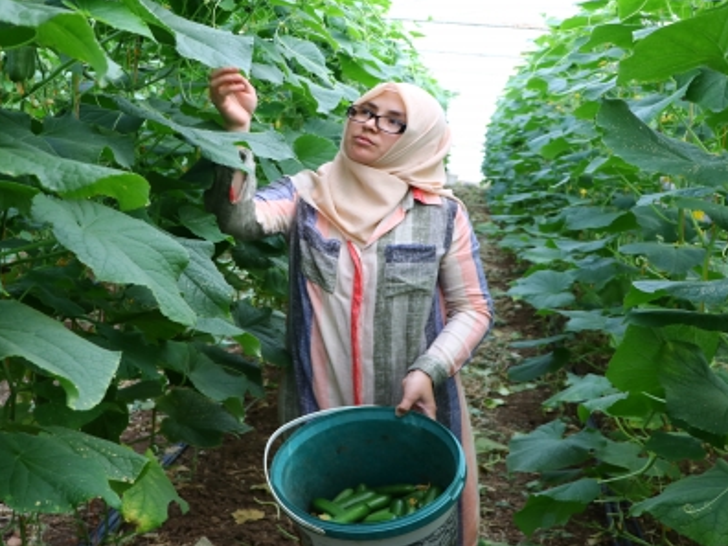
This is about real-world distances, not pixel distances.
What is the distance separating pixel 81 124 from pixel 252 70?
2.11ft

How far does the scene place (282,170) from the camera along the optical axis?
2.92m

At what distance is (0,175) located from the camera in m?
1.42

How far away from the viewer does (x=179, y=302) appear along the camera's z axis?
133 centimetres

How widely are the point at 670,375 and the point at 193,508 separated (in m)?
1.72

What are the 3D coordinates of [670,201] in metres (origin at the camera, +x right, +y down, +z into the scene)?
(0.90, -0.21, 2.83)

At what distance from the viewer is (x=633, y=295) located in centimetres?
254

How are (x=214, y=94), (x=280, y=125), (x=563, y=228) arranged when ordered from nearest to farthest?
(x=214, y=94) < (x=280, y=125) < (x=563, y=228)

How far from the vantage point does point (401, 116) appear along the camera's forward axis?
2.41m

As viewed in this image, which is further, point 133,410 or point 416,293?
point 133,410

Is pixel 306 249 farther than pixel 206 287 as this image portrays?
Yes

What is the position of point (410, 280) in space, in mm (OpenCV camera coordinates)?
(117, 18, 2393)

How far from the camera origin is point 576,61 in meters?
4.54

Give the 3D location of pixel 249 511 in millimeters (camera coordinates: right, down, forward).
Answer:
(-375, 779, 3066)

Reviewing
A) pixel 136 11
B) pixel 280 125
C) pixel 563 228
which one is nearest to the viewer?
pixel 136 11

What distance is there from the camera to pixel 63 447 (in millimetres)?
1366

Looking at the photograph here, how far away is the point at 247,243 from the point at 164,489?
3.80 ft

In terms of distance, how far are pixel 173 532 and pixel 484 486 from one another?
1.20m

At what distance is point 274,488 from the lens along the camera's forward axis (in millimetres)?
1987

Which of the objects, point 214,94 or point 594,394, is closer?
point 214,94

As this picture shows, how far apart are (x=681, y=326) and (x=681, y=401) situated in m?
0.33

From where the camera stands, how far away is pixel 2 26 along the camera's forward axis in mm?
1236

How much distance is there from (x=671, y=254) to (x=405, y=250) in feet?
2.75
